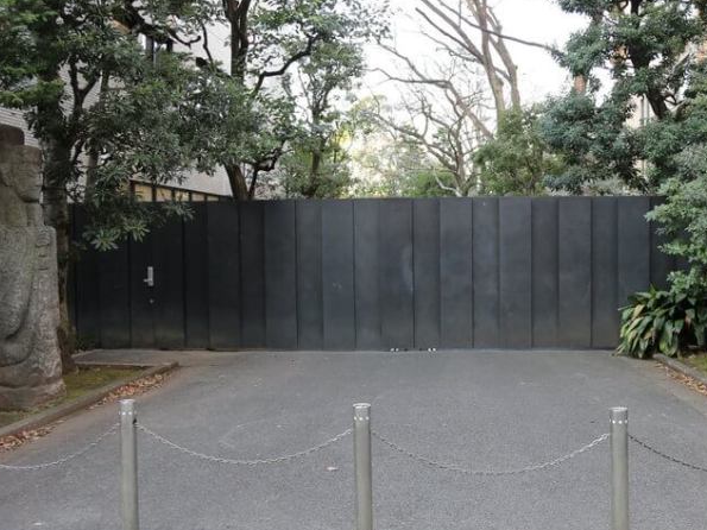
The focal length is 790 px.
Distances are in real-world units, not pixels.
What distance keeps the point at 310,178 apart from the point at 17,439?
14.1 meters

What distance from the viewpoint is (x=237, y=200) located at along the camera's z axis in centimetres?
1500

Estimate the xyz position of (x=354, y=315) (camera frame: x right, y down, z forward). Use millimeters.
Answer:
(29, 923, 14423)

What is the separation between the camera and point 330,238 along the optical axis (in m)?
14.5

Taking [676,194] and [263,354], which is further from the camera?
[263,354]

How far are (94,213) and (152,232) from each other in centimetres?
327

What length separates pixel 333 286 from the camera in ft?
47.6

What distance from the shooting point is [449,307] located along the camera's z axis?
1423cm

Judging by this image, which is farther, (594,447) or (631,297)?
(631,297)

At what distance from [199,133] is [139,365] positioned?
3752 mm

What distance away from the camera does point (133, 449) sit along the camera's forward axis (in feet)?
16.7

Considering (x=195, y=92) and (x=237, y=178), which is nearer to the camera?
(x=195, y=92)

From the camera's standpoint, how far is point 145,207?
12.6 meters

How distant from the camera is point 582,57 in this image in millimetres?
14504

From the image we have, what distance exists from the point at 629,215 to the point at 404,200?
404 centimetres

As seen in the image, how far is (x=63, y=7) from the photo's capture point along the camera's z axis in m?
9.67

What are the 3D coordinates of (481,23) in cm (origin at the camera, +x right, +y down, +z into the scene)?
(446, -840, 2721)

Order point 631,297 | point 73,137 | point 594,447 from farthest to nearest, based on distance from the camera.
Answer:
point 631,297 > point 73,137 > point 594,447

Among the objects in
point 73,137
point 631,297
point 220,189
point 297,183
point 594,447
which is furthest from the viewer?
point 220,189

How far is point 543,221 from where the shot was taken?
14.0 metres

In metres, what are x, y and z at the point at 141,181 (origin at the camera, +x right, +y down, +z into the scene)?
(-3.68, -1.46, 14.19)

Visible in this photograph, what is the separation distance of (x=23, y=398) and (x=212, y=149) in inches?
171

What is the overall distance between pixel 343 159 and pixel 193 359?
39.0ft
